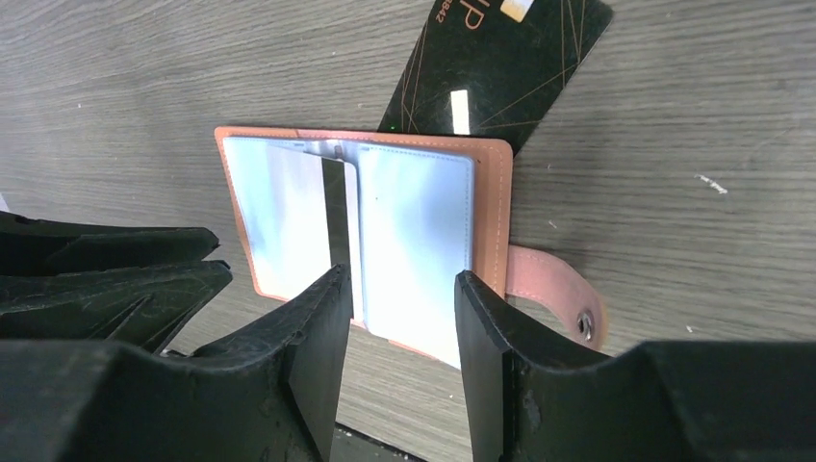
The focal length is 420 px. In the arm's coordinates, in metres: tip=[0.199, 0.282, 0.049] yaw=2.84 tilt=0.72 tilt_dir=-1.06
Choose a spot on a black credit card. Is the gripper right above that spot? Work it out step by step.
Black credit card: at (502, 48)
Going straight down, the gripper lands at: (440, 250)
Gap right in the image ~ 0.017 m
Gap up in the image ~ 0.077 m
Image right, in the arm's axes = (cos(yaw), sin(yaw)) = (cos(2.84), sin(2.84)) = (-0.955, 0.297)
Image up, in the arm's axes = (-sin(yaw), cos(yaw)) = (-0.297, -0.955)
Move = gap right * image right + gap up * image up = 0.017 * (-0.955, 0.297) + 0.077 * (-0.297, -0.955) = (-0.039, -0.068) m
New position = tip + move = (0.199, 0.282) + (-0.039, -0.068) = (0.160, 0.214) m
Length of the move = sqrt((-0.039)**2 + (-0.068)**2) = 0.078 m
Lined up (within 0.02 m)? 0.078 >= 0.02, so no
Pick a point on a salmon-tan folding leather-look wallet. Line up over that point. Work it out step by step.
Salmon-tan folding leather-look wallet: at (412, 175)
Going straight down, the gripper lands at: (440, 250)
Gap right in the image ~ -0.015 m
Gap up in the image ~ 0.030 m
Image right, in the arm's axes = (cos(yaw), sin(yaw)) = (cos(2.84), sin(2.84)) = (-0.955, 0.297)
Image up, in the arm's axes = (-sin(yaw), cos(yaw)) = (-0.297, -0.955)
Move = gap right * image right + gap up * image up = -0.015 * (-0.955, 0.297) + 0.030 * (-0.297, -0.955) = (0.005, -0.033) m
New position = tip + move = (0.199, 0.282) + (0.005, -0.033) = (0.204, 0.249) m
Length of the move = sqrt(0.005**2 + (-0.033)**2) = 0.033 m
Lined up to begin with (within 0.02 m)? 0.033 >= 0.02, so no
